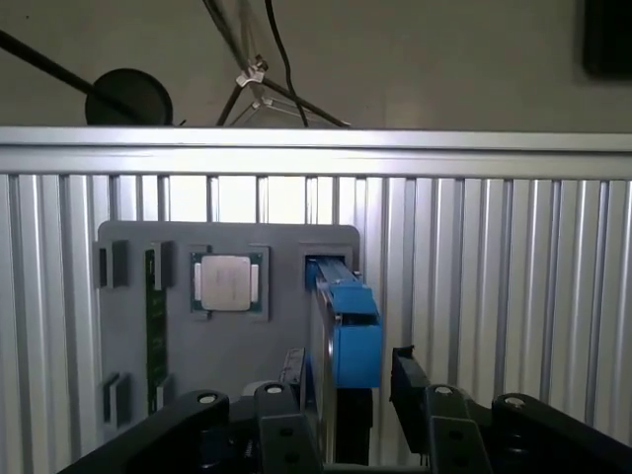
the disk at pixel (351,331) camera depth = 16.1 centimetres
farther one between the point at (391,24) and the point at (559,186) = The point at (391,24)
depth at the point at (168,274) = 29.6 centimetres
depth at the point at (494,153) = 32.4 centimetres
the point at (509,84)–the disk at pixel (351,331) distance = 119.7 centimetres
